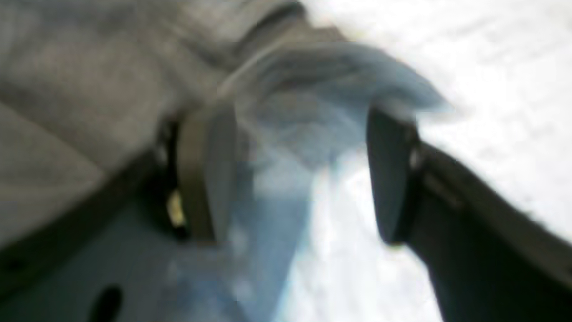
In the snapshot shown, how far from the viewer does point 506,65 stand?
0.229 metres

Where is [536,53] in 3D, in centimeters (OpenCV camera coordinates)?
(17.6, -7.6, 23.0)

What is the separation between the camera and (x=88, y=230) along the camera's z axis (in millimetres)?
65

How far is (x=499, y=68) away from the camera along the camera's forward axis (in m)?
0.229

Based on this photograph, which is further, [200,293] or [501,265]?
[200,293]

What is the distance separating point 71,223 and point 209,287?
15.1cm

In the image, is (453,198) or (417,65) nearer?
(453,198)

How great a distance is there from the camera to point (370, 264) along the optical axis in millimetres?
234

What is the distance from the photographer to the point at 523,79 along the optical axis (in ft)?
0.758

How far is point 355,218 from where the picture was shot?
0.231 metres

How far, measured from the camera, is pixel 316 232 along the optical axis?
0.750 feet

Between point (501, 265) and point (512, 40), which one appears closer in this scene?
point (501, 265)

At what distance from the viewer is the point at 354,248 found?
0.233m

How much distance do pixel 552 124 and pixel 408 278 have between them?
0.495 feet

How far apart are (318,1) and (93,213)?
0.641ft

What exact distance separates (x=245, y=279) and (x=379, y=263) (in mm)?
93

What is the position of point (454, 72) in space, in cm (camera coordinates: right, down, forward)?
(11.6, -6.1, 22.7)

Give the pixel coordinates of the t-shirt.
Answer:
(53, 47)

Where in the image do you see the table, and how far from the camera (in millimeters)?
(520,78), 231 millimeters
